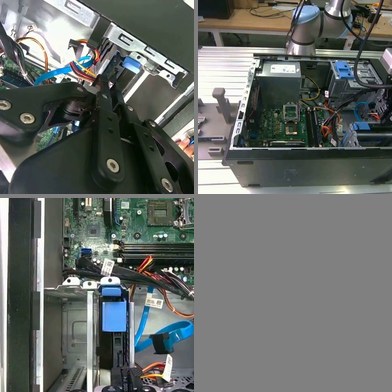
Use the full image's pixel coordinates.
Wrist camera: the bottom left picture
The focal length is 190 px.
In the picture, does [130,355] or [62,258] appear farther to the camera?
[62,258]

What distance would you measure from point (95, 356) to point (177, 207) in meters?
0.28

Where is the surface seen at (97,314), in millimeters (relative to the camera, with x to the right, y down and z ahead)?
(1, 18, 175)

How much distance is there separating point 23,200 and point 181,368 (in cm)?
32.3

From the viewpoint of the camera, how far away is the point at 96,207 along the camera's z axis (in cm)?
32.0

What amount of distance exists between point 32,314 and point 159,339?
12.3 centimetres

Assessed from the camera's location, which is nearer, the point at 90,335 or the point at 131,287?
the point at 90,335

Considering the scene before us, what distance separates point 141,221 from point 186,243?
81 millimetres

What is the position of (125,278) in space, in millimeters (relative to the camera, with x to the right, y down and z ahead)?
(36, -21, 241)

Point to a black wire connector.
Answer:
(122,371)

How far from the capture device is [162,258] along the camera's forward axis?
0.28 meters

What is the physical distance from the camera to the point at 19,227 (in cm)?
16.1

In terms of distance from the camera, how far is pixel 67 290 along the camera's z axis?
7.82 inches

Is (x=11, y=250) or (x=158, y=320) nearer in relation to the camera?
(x=11, y=250)

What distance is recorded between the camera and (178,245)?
299mm

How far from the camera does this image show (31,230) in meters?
0.16

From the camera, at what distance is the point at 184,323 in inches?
7.30

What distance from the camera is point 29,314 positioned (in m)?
0.16
